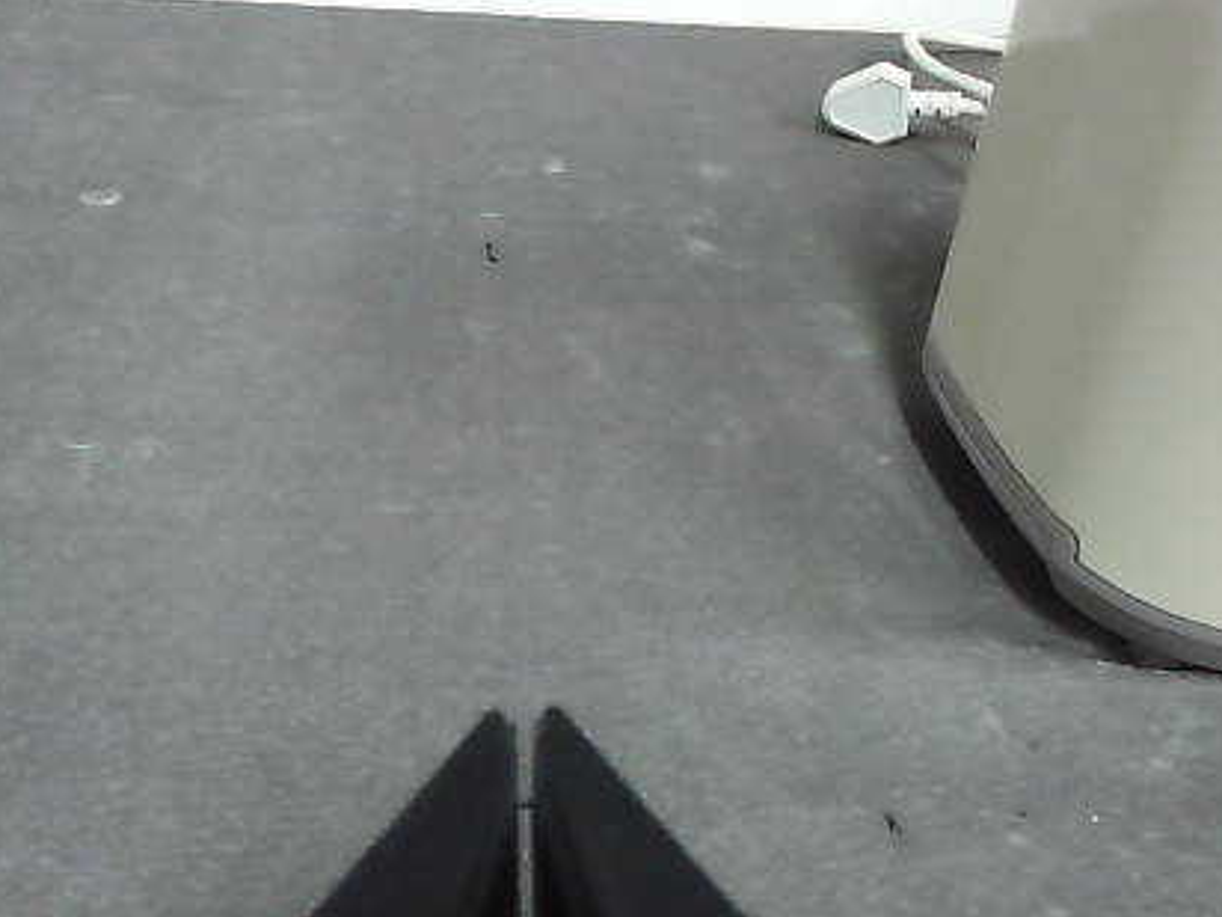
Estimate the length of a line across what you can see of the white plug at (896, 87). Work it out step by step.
Physical span ≈ 3.1 cm
Edges: (889, 63), (909, 131)
Apparent span = √((909 − 889)² + (131 − 63)²) = 71 px
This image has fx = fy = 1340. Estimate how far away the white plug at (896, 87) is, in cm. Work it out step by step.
Depth = focal length × physical span / apparent span = 1340 × 3.1 / 71 = 58.5 cm
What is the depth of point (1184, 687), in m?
0.310
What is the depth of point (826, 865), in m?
0.262
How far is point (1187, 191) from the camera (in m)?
0.265
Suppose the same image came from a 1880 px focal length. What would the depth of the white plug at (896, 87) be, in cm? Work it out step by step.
Depth = focal length × physical span / apparent span = 1880 × 3.1 / 71 = 82.1 cm
